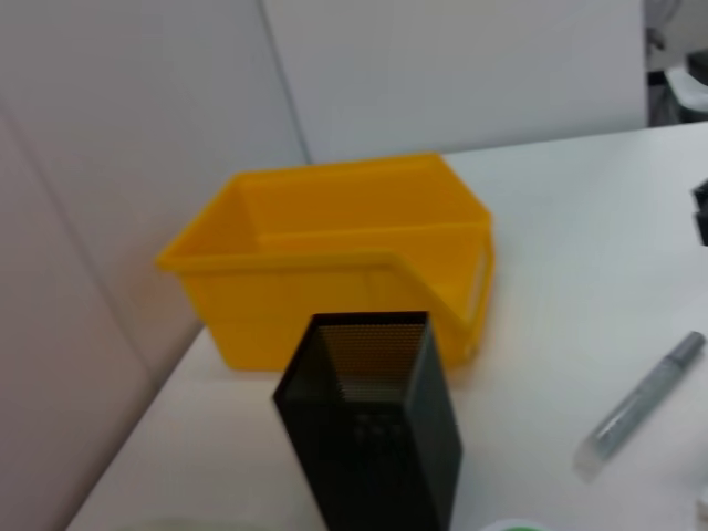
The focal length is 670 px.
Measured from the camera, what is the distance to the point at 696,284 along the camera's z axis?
1.660 feet

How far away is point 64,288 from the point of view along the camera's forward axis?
1.593ft

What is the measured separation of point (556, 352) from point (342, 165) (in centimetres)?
22.0

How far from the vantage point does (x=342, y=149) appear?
859mm

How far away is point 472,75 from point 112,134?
41.5cm

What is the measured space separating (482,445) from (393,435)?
11.7cm

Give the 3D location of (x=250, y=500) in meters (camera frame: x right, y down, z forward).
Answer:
(-0.062, 0.150, 0.438)

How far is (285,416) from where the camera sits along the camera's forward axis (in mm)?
344

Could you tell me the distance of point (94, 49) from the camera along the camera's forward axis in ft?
1.721

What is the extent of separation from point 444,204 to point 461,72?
0.290 meters

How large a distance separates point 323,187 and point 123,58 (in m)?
0.193

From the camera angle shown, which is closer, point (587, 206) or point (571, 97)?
point (587, 206)

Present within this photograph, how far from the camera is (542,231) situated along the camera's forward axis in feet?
2.026

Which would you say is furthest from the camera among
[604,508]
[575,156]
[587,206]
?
[575,156]

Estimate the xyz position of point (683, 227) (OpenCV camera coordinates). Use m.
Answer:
(0.281, -0.034, 0.569)

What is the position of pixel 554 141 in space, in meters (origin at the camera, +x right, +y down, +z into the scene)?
(0.235, -0.144, 0.767)

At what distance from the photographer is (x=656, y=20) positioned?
1.721m

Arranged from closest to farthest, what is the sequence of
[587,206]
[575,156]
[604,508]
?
1. [604,508]
2. [587,206]
3. [575,156]

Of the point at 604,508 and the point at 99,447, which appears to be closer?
the point at 604,508

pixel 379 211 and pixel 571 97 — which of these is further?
pixel 571 97

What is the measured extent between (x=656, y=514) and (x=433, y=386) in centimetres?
13.4

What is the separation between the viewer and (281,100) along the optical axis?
81.5 cm

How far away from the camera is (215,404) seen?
0.527 m
